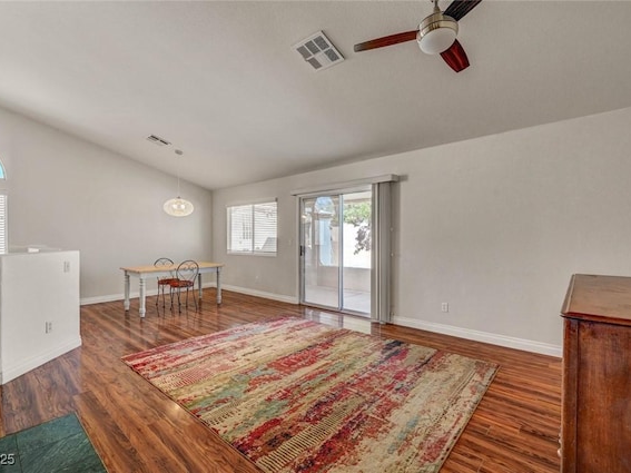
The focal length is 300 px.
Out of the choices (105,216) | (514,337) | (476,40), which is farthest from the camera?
(105,216)

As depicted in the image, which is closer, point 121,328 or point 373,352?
point 373,352

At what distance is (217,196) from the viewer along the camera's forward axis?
25.9 ft

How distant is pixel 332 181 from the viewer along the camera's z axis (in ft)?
17.7

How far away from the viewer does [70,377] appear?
2.79 meters

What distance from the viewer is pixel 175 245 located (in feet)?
23.5

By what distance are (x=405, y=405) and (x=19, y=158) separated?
22.8 ft

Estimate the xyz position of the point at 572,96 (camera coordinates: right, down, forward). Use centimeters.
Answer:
(242, -132, 292)

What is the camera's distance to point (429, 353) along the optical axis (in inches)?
135

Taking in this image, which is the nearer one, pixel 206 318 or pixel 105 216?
pixel 206 318

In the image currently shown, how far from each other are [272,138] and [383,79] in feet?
6.79

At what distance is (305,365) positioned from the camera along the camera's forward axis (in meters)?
3.11

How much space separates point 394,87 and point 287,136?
5.95 ft

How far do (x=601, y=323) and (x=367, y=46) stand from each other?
1936 mm

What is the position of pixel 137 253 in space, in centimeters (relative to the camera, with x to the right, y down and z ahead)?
(-390, 37, 652)

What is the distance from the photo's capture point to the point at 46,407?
7.58 feet

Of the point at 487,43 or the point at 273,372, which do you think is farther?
the point at 273,372

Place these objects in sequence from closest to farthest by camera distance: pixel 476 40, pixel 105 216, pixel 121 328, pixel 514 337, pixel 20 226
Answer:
pixel 476 40
pixel 514 337
pixel 121 328
pixel 20 226
pixel 105 216

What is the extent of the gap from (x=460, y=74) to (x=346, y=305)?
12.5ft

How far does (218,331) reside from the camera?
4228 millimetres

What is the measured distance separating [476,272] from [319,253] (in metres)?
2.71

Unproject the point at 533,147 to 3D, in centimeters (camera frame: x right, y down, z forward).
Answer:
(244, -100, 346)

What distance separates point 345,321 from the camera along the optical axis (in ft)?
15.6
